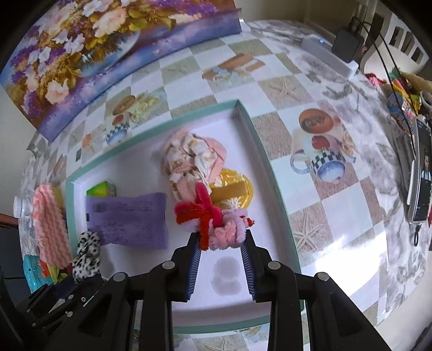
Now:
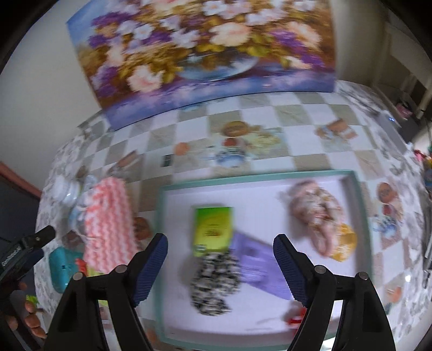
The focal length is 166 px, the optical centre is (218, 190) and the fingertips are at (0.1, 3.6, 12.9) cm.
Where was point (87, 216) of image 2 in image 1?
[33, 222]
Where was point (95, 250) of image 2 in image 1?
[44, 248]
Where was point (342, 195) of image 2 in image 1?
[235, 135]
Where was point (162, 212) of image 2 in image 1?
[71, 202]
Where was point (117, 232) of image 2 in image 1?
[53, 228]
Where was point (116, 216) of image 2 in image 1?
[50, 215]
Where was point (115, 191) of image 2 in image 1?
[46, 194]
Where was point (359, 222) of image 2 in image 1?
[261, 165]
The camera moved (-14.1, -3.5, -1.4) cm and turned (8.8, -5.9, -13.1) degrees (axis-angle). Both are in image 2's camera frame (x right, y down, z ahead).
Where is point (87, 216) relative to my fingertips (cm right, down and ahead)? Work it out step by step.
In image 1: (33, 222)
Lens distortion: too large to triangulate
Depth by eye ≈ 20.9 cm
Right of the camera ≈ -21.8 cm
Down from the camera ≈ 4.3 cm
From the fingertips = (right, down, depth) - fingertips = (-21.8, 4.3, 20.9) - (0.1, 3.6, 12.9) = (-21.9, 0.7, 8.0) cm
Between the fingers? no
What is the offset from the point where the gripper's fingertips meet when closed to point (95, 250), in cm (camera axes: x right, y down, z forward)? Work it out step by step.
In image 1: (44, 248)
Lens distortion: too large to triangulate
Depth by eye ≈ 20.5 cm
Right of the camera ≈ -20.2 cm
Down from the camera ≈ 10.0 cm
From the fingertips = (right, down, depth) - fingertips = (-20.2, 10.0, 20.5) - (0.1, 3.6, 12.9) = (-20.3, 6.4, 7.6) cm
Between the fingers? no
